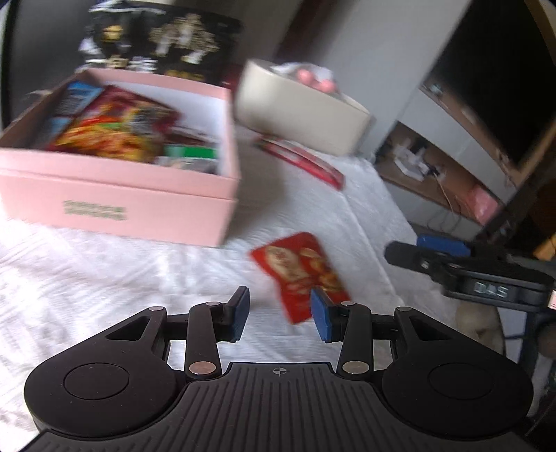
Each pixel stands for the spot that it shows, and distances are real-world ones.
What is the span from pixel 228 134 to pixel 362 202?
232 millimetres

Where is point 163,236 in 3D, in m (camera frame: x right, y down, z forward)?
(-0.085, 0.004, 0.180)

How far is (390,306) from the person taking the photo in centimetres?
22.9

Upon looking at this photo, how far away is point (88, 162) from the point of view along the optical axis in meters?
0.122

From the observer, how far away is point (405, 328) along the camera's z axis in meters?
0.078

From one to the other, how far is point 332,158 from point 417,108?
0.933 meters

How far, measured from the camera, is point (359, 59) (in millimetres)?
828

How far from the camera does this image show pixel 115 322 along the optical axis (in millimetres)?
124

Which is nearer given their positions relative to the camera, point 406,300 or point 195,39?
point 406,300

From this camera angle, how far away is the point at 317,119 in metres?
0.377

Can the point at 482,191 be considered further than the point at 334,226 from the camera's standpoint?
Yes

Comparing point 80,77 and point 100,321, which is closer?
point 100,321

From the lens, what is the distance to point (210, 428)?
0.040 meters

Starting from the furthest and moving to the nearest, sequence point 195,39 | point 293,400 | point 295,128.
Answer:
point 295,128, point 195,39, point 293,400

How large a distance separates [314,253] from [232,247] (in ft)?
0.233

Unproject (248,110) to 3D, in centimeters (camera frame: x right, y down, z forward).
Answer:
(-4.4, -18.1, 36.1)

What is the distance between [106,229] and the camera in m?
0.160

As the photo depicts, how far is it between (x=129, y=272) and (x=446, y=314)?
32.8cm

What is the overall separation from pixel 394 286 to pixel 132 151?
0.286 meters

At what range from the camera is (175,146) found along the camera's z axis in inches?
8.20

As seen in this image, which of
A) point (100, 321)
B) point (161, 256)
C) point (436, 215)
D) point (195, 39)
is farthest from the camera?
point (436, 215)

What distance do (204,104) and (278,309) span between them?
25.6 centimetres

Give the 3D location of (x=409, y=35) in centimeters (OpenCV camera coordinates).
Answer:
(53.6, -79.4, 73.8)
